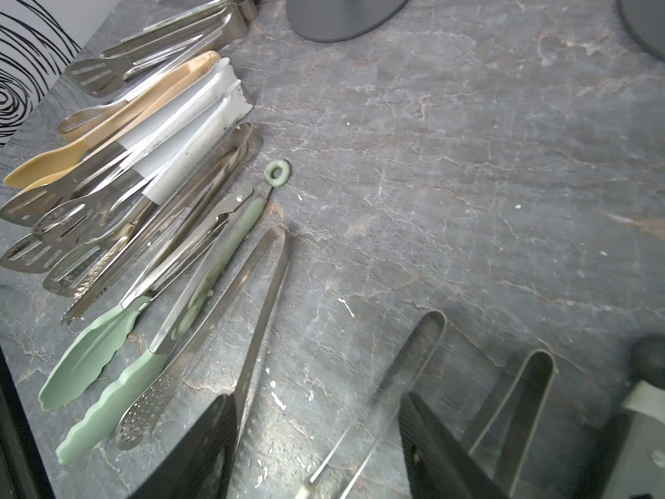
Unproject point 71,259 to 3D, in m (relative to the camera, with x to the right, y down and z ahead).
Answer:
(-0.226, 0.008, 0.227)

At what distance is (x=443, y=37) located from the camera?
0.235 meters

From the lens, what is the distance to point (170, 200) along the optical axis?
0.806 feet

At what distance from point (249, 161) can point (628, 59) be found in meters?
0.278

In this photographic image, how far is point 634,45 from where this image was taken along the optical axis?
0.193 meters

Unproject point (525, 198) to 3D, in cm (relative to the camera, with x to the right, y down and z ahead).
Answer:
(12.0, -3.0, 18.3)

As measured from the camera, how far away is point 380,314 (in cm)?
18.4

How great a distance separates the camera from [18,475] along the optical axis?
0.722 ft

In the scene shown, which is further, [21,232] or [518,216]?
[21,232]

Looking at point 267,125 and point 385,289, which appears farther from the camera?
point 267,125

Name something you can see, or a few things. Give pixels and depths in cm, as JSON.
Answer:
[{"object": "bench", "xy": [486, 173], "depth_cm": 19.3}]

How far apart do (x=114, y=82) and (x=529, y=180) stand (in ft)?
1.545

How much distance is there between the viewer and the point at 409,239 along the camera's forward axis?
0.636ft

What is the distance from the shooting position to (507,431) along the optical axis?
15.1 cm

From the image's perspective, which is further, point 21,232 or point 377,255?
point 21,232

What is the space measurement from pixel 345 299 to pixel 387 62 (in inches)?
7.64

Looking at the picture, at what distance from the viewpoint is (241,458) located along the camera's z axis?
0.180m

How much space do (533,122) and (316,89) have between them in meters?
0.172
